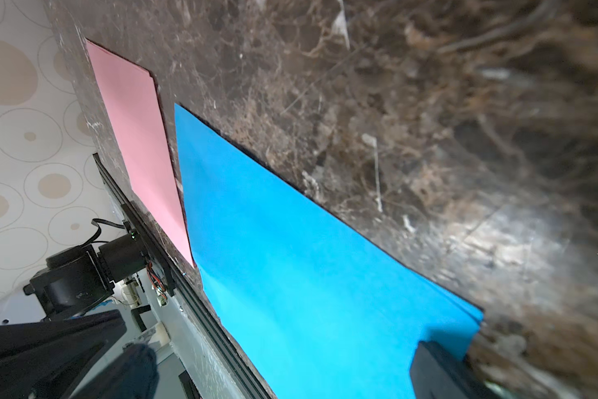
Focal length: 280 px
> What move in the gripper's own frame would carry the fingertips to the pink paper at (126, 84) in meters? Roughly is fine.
left by 0.14 metres; up by 0.06 metres; forward by 0.20 metres
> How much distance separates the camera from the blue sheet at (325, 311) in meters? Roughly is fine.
0.13 metres
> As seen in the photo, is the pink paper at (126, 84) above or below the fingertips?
above
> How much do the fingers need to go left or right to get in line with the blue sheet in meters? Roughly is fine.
right by 0.02 metres
